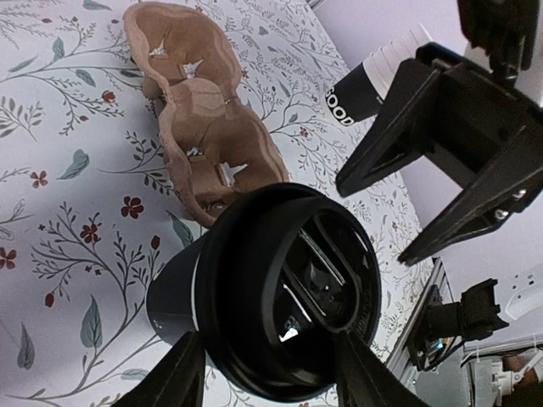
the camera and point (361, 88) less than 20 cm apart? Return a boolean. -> false
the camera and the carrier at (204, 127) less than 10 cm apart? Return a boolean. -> false
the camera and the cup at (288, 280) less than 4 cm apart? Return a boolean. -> false
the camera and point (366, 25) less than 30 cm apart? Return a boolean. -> false
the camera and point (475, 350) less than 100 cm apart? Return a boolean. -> true
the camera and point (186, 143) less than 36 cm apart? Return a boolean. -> true
